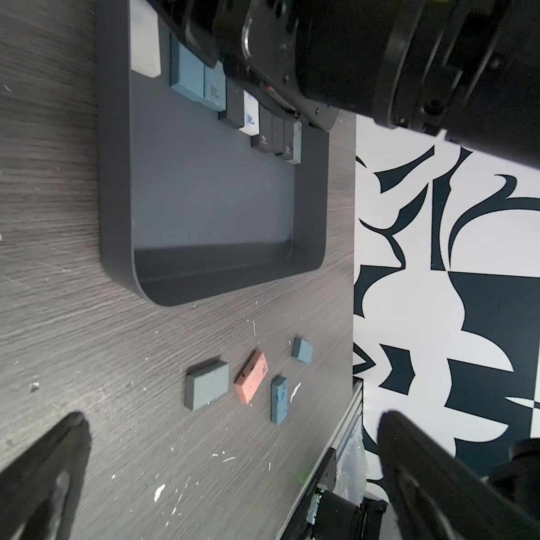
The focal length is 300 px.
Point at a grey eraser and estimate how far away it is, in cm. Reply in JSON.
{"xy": [206, 385], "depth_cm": 24.9}
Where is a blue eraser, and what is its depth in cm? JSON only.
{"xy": [278, 385], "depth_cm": 36.0}
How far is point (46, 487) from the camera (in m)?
0.076
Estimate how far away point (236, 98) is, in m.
0.255
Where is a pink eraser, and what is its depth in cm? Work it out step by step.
Location: (254, 372)
Opposite edges: (239, 397), (264, 356)
Size in the image = √((264 − 239)² + (397 − 356)²) = 48 px
True size ≈ 4.8 cm
Depth = focal length × true size ÷ size in the image = 300 × 4.8 ÷ 48 = 30.0 cm
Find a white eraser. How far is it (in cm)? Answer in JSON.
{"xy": [140, 64], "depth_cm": 18.2}
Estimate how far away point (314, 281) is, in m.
0.463
